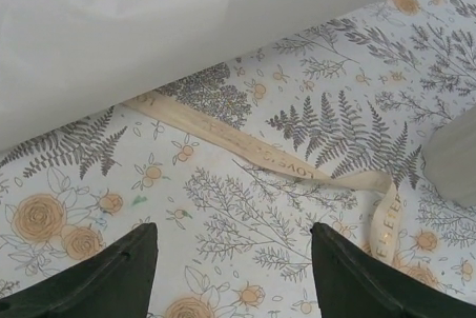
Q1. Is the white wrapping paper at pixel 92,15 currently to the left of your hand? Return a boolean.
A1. True

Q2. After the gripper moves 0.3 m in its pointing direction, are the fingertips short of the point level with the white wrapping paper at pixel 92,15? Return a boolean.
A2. False

